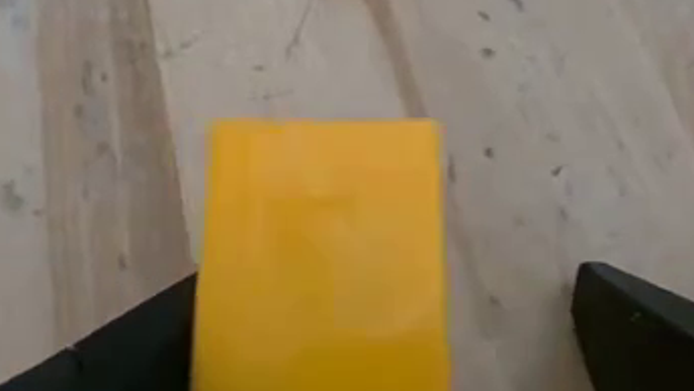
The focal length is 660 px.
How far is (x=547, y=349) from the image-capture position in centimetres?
11.2

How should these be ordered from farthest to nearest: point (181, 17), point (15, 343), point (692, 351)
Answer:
point (181, 17)
point (15, 343)
point (692, 351)

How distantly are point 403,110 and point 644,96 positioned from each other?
47 mm

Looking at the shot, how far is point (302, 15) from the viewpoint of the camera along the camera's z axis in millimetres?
132

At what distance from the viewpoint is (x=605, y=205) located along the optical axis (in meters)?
0.121

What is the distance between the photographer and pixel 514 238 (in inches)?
4.65

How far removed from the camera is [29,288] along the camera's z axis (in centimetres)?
11.3

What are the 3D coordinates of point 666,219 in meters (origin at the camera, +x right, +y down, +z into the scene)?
(0.058, 0.004, 0.120)

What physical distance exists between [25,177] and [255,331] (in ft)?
0.220

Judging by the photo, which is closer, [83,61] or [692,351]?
[692,351]

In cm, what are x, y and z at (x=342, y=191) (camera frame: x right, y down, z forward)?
(-0.1, -0.1, 8.1)

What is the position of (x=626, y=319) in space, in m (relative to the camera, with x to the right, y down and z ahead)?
(0.038, 0.017, 0.090)

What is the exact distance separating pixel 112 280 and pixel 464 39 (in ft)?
0.265

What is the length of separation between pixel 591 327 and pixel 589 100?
48 millimetres

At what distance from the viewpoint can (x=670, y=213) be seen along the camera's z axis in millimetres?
120

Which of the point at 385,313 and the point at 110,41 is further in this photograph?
the point at 110,41

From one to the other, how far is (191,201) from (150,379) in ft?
0.163

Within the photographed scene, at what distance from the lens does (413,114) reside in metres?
0.125

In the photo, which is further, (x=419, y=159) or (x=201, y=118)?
(x=201, y=118)

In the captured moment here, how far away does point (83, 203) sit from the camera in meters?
0.118

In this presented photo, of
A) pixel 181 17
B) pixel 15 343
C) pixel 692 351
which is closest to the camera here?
pixel 692 351

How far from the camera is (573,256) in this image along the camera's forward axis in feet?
0.385
